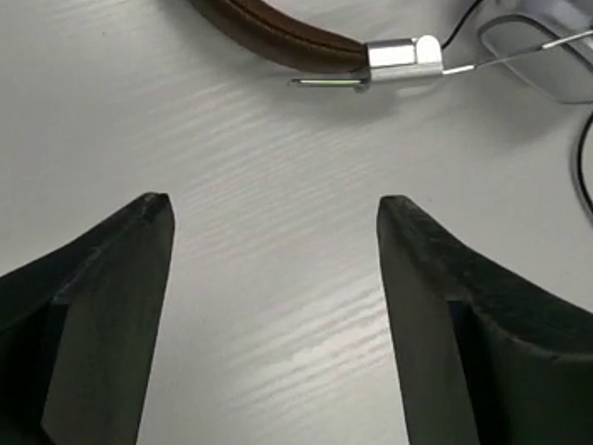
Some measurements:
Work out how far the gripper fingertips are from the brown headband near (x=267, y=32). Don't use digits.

eight centimetres

